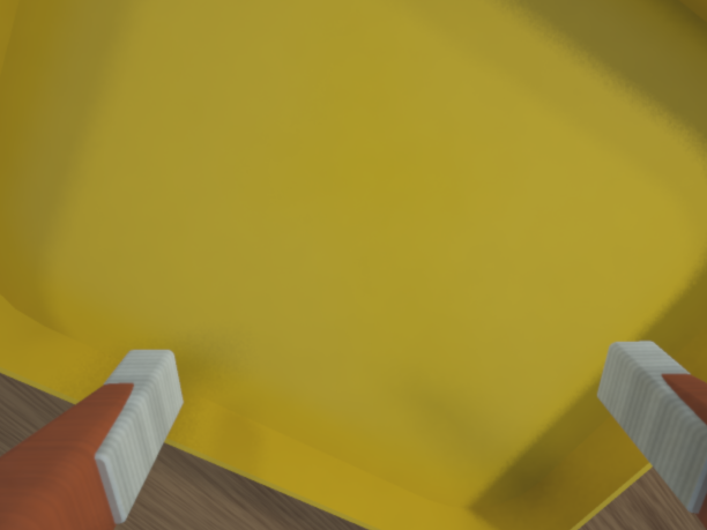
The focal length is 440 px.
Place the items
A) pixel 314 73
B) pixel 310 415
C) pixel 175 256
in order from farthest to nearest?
pixel 310 415, pixel 175 256, pixel 314 73

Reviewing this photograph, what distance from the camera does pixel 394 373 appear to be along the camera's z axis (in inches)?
7.61

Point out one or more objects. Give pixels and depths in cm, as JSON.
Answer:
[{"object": "tray", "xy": [358, 226], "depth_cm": 16.7}]

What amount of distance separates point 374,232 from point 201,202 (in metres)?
0.07

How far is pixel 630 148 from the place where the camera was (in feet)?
0.51

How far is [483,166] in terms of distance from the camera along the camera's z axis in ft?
0.52

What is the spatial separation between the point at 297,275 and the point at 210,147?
0.187 ft

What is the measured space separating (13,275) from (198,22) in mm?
124

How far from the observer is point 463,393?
0.20 metres

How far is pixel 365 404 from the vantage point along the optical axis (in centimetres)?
20.0

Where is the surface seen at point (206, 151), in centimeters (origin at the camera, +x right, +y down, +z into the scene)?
(-5.2, -4.0, 15.6)

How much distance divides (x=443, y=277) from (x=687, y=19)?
0.11m

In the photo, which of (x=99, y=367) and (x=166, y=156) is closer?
(x=166, y=156)

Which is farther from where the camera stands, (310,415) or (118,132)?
(310,415)

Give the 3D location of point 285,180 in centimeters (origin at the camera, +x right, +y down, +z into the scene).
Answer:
(-2.4, -3.0, 16.0)

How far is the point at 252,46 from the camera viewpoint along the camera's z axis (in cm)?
14.3

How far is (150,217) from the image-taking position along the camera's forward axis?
166 mm

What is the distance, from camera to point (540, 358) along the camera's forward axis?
189 millimetres
